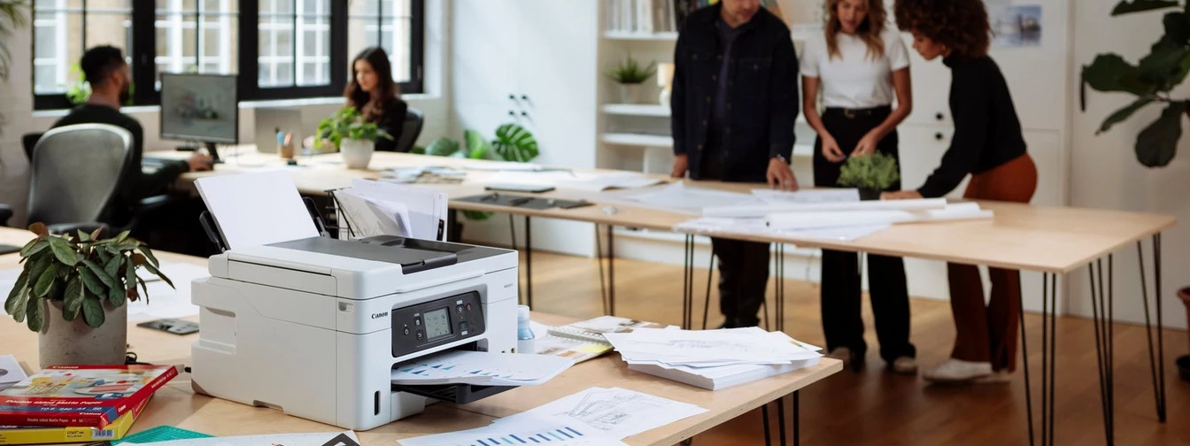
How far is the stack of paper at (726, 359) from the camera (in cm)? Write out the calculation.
Edges: (620, 356), (823, 356)
Real size ≈ 36.0 cm
Size in the image = 823 - 620 = 203 px
Focal length ≈ 1280 px
Depth = focal length · real size / size in the image = 1280 · 36.0 / 203 = 227.0 cm
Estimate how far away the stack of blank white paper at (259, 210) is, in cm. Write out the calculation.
Edges: (206, 231), (313, 215)
Real size ≈ 18.7 cm
Size in the image = √((313 - 206)² + (231 - 215)²) = 108 px
Depth = focal length · real size / size in the image = 1280 · 18.7 / 108 = 221.6 cm
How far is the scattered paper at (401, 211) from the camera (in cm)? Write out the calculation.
Edges: (337, 204), (448, 208)
Real size ≈ 19.7 cm
Size in the image = √((448 - 337)² + (208 - 204)²) = 111 px
Depth = focal length · real size / size in the image = 1280 · 19.7 / 111 = 227.2 cm
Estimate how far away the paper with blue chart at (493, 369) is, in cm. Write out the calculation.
Edges: (397, 367), (566, 369)
Real size ≈ 25.5 cm
Size in the image = √((566 - 397)² + (369 - 367)²) = 169 px
Depth = focal length · real size / size in the image = 1280 · 25.5 / 169 = 193.1 cm
